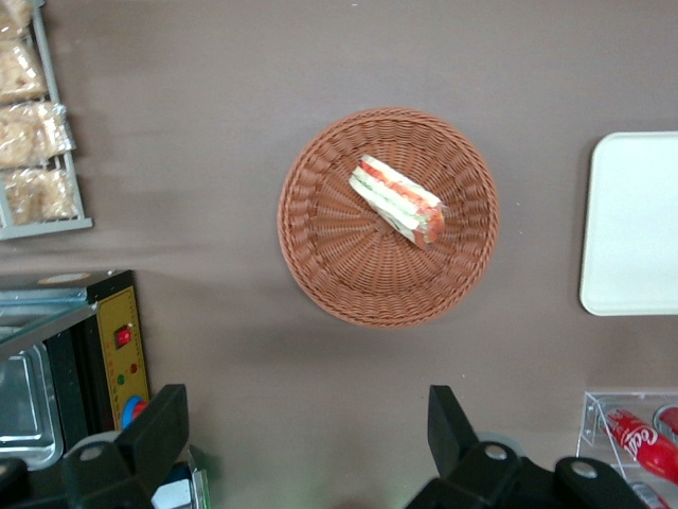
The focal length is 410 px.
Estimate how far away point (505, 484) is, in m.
0.09
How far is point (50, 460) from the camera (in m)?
0.50
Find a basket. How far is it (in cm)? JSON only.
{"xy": [318, 248], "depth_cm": 59.2}
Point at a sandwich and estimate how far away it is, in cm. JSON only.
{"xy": [398, 198], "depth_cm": 49.0}
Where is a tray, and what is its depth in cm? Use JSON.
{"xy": [632, 223], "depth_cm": 59.6}
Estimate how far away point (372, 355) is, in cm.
63.5
